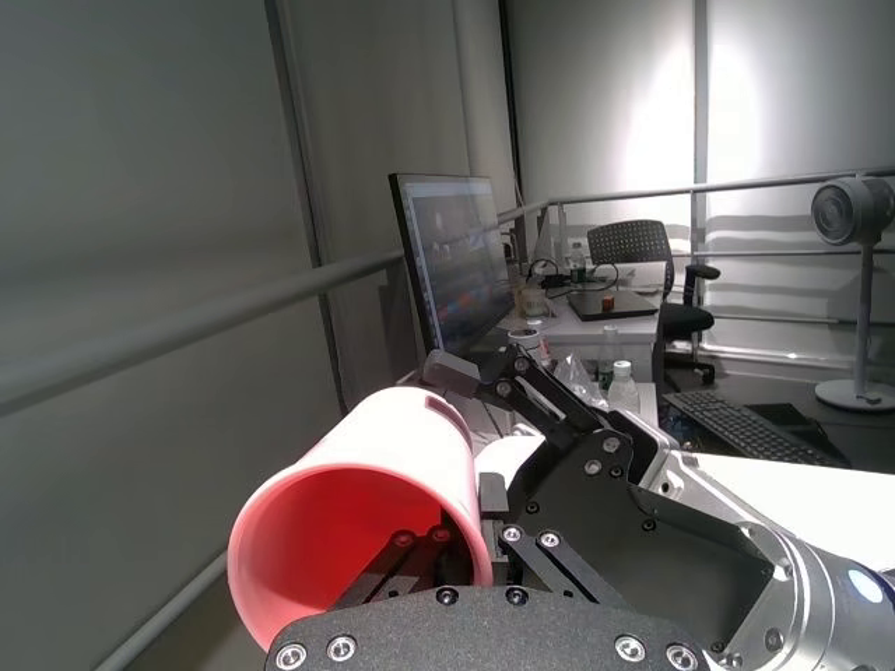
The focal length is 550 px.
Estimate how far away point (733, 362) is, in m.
2.957
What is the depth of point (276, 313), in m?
1.206
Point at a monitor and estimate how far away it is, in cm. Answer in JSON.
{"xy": [445, 213], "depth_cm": 114.6}
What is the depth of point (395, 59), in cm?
179.1
